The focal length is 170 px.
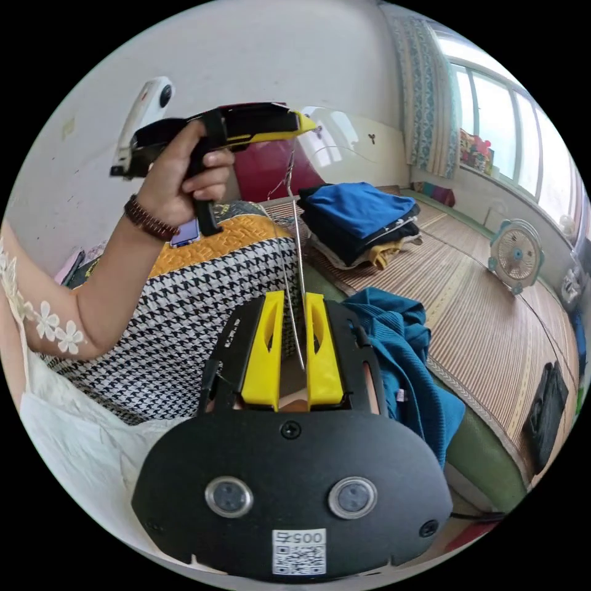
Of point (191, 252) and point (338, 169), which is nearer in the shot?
point (191, 252)

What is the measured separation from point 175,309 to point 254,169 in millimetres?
616

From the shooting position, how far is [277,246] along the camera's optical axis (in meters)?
0.415

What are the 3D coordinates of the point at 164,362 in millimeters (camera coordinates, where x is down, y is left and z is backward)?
(171, 356, -365)

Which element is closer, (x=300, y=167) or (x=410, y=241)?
(x=410, y=241)

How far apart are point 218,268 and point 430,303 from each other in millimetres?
534

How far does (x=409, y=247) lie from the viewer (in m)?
0.563

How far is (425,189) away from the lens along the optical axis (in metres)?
1.139

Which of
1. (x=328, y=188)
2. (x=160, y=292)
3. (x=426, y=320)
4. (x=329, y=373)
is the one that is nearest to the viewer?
(x=329, y=373)

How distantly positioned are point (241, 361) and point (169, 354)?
1.420ft

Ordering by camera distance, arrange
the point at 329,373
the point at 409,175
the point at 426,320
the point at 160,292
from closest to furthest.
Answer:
the point at 329,373 → the point at 160,292 → the point at 426,320 → the point at 409,175

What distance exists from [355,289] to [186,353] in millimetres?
479

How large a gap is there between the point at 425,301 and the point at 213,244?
0.564 metres

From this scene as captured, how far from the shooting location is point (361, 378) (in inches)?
2.57

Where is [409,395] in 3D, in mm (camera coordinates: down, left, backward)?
(138, -160, -193)

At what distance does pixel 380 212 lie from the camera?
0.394 m

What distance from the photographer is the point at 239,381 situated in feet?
0.208

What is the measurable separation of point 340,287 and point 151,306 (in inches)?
17.91

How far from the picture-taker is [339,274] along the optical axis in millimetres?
486

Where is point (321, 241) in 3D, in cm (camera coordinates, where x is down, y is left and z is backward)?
(-16.3, -6.7, -47.7)

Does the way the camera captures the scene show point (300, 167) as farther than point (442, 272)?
Yes

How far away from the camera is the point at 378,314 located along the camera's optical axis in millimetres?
325

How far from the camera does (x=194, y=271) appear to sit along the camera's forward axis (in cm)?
33.2
